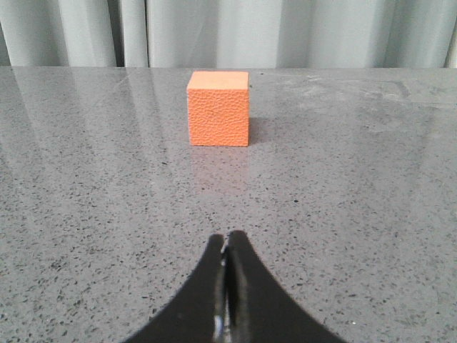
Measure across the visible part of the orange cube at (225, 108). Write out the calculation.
Physical size ≈ 5.9 cm
Opposite edges: (188, 108), (248, 108)
Apparent size = 248 - 188 = 60 px
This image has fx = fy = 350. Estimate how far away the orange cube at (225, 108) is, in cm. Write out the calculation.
Depth = focal length · physical size / apparent size = 350 · 5.9 / 60 = 34.4 cm
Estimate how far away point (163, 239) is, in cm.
23.8
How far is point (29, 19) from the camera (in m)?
0.627
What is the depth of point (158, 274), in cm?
21.1
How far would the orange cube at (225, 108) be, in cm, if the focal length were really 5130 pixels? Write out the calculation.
Depth = focal length · physical size / apparent size = 5130 · 5.9 / 60 = 504.5 cm
